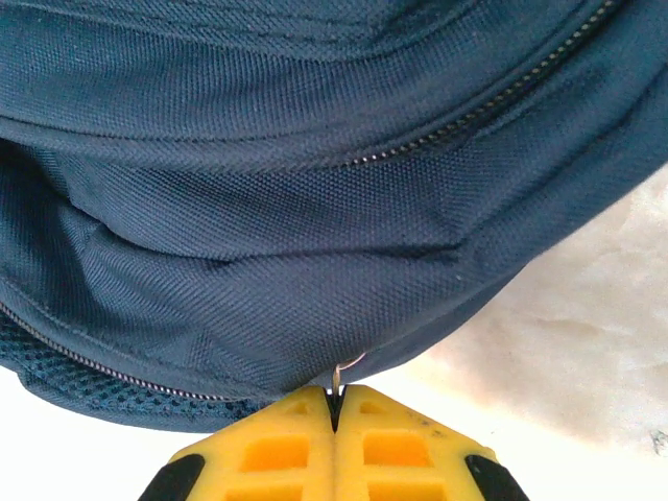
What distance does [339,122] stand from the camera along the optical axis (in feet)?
0.29

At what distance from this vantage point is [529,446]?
0.14m

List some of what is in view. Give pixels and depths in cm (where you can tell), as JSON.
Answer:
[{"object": "zip", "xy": [459, 124]}, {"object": "backpack", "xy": [314, 209], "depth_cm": 9.5}]

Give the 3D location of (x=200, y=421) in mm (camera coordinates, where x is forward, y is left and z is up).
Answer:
(136, 44, -55)

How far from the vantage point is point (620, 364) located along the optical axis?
0.14 meters

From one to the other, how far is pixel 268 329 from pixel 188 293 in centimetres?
2.1

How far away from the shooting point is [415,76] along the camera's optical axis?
0.286 ft

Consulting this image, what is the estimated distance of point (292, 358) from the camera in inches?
3.90

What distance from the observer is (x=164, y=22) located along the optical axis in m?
0.09

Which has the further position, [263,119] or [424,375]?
[424,375]

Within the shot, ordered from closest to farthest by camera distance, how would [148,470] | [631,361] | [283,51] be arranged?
[283,51] → [631,361] → [148,470]

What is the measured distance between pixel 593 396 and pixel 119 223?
159 millimetres

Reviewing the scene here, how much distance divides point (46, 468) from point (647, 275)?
263mm

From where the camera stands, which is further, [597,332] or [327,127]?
[597,332]

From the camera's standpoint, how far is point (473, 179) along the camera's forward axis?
0.10 meters

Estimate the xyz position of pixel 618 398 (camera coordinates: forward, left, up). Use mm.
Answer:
(139, -97, -49)

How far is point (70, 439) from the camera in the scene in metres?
0.19
